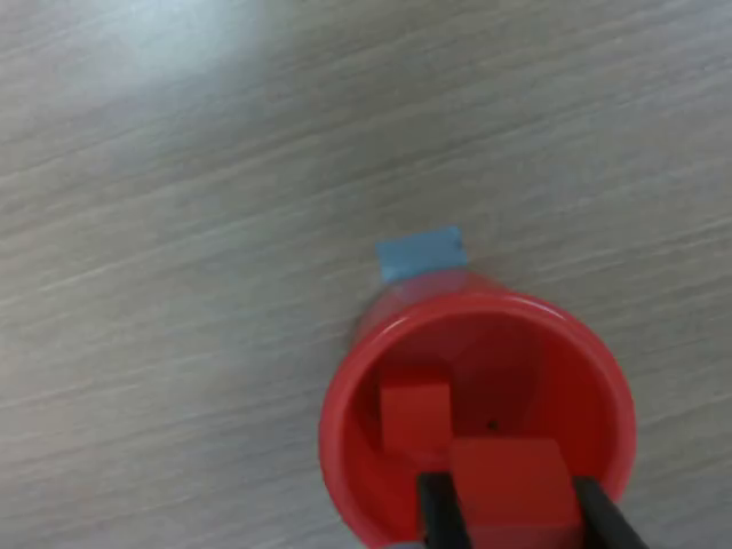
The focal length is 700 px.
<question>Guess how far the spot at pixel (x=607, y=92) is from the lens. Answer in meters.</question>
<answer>0.264 m</answer>
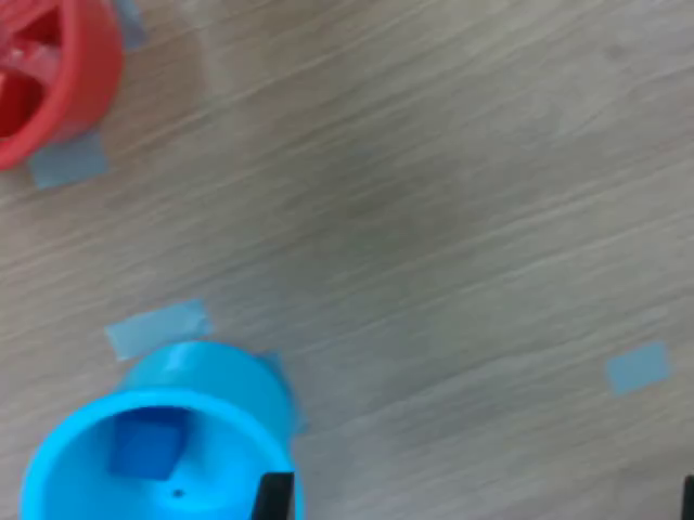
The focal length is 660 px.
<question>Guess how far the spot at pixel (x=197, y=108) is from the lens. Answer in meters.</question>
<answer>0.278 m</answer>
